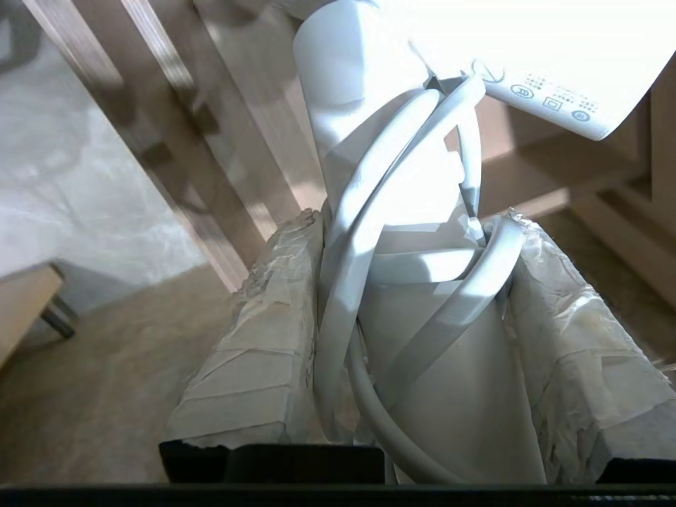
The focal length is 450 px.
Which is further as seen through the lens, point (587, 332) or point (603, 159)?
point (603, 159)

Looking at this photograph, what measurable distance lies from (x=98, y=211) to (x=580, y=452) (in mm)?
907

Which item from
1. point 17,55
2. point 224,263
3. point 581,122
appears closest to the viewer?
point 581,122

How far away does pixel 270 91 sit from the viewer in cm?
47.2

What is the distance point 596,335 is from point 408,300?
0.04 meters

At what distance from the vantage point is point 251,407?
0.244 ft

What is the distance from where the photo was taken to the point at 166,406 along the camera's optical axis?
24.86 inches

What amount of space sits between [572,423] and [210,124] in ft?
1.27

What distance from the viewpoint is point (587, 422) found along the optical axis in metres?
0.07

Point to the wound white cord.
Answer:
(344, 282)

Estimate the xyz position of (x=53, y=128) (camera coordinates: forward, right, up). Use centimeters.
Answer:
(75.5, -45.0, 19.9)

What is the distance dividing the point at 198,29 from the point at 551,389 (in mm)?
445

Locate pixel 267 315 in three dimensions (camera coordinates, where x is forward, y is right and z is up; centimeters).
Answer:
(9.2, -1.4, -1.2)

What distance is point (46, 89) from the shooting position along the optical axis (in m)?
0.72

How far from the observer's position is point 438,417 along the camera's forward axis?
0.332 feet

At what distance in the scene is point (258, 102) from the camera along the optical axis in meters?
0.48

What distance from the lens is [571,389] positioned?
0.250 feet

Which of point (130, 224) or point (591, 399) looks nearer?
point (591, 399)
